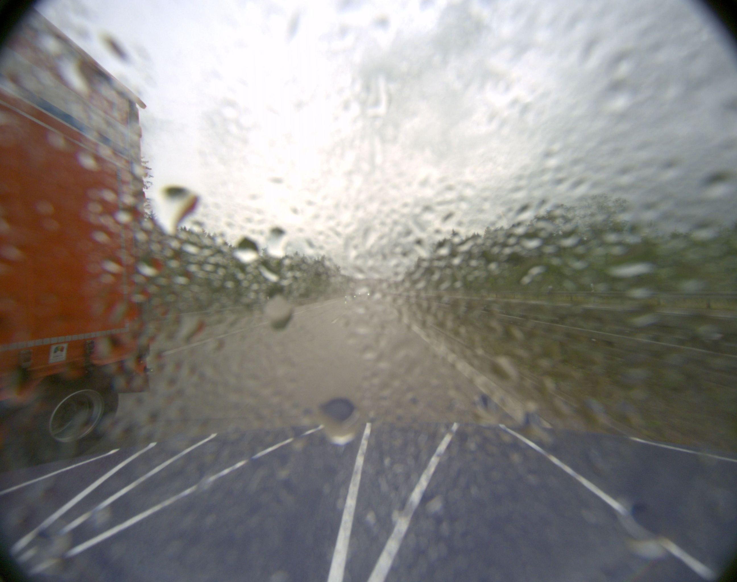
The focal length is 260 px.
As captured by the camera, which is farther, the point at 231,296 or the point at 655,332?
the point at 231,296

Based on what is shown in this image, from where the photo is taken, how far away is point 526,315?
19.4ft

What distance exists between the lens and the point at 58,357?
2336 millimetres

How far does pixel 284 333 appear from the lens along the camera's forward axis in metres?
10.3

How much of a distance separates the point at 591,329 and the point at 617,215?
9180 cm

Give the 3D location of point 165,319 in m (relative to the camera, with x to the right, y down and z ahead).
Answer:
(-2.52, 0.32, 3.20)

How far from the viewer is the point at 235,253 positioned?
74801mm

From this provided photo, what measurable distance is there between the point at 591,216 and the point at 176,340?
98323 millimetres

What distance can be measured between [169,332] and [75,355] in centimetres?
83

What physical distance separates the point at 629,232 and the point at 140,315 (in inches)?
3916

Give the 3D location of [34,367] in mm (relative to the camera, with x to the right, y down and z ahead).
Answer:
(-2796, 608, 2159)

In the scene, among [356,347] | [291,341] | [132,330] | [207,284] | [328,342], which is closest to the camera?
[132,330]

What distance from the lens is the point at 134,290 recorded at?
10.2 ft

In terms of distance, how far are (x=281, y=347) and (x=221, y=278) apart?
1641 cm

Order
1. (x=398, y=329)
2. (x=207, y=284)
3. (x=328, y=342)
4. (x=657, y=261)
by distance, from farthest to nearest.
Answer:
(x=657, y=261) → (x=207, y=284) → (x=398, y=329) → (x=328, y=342)

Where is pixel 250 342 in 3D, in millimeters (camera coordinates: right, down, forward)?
(-4023, 1638, 8709)

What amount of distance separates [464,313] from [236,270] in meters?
21.4

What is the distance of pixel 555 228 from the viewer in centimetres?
7495

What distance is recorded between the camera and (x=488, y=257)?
230ft

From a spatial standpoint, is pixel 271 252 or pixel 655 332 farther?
pixel 271 252

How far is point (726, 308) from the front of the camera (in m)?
12.9

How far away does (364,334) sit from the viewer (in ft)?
31.8

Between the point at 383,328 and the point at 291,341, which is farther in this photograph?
the point at 383,328
